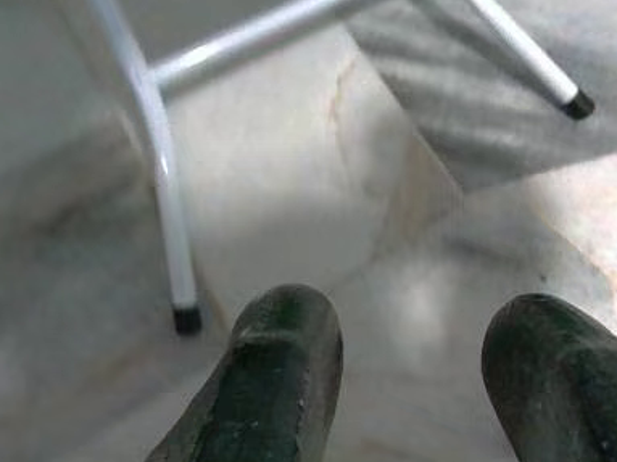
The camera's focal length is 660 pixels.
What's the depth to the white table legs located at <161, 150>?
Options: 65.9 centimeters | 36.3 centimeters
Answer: 65.9 centimeters
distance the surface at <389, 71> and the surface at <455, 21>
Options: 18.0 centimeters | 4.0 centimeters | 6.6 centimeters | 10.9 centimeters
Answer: 10.9 centimeters
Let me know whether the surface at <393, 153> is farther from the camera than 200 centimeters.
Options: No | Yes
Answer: No
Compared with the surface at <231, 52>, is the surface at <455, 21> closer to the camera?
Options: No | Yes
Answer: No
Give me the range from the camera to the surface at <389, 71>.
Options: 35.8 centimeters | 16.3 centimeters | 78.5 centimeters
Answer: 78.5 centimeters
